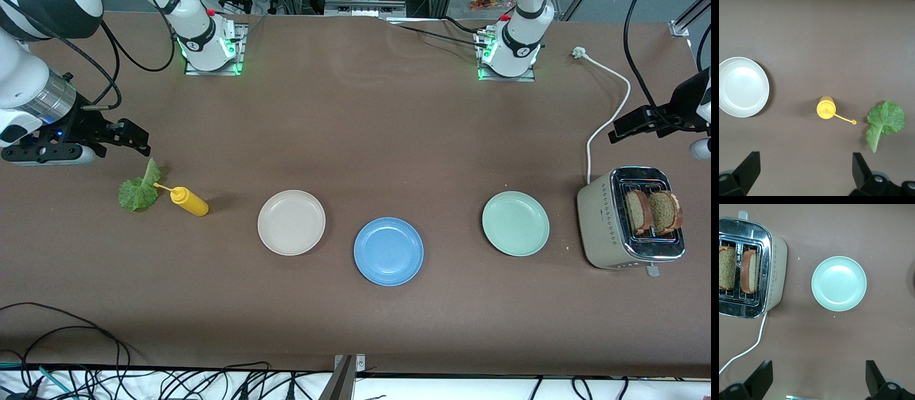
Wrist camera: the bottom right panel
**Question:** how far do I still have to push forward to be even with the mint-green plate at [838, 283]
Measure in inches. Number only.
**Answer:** 17.0

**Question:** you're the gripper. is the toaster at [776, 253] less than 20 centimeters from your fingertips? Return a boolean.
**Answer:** false

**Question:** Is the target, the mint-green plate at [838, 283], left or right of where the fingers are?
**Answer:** right

